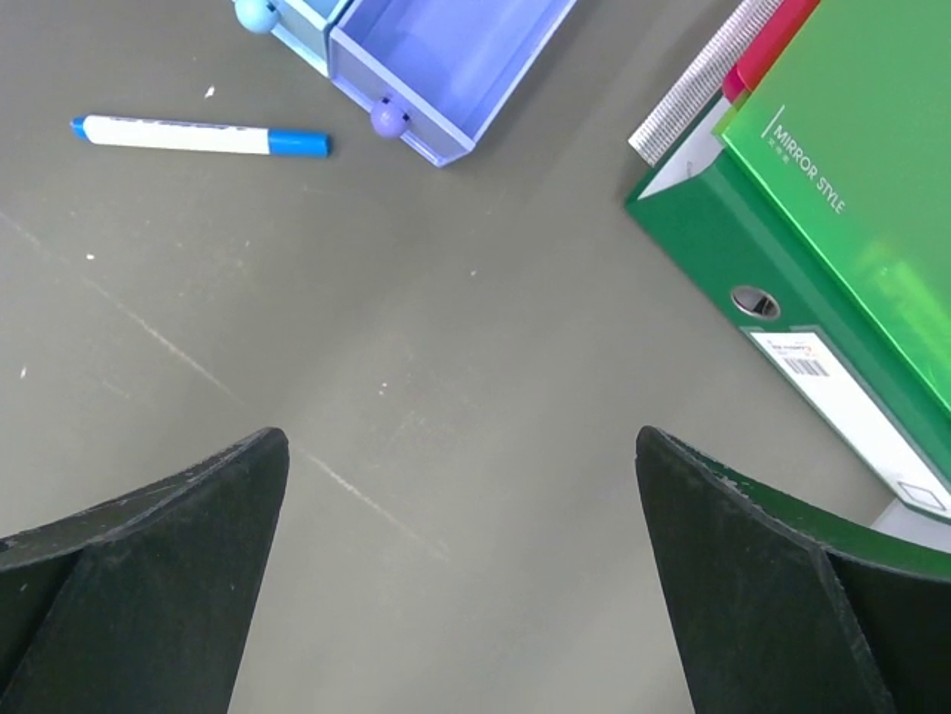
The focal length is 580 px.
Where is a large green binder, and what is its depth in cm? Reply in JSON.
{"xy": [832, 194], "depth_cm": 27.8}
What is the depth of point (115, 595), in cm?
7.7
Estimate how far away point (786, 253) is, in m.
0.28
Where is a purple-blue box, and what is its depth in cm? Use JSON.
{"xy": [446, 60], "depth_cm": 31.6}
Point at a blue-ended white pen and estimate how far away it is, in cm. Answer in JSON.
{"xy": [201, 136], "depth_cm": 29.6}
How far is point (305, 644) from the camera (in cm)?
36.4
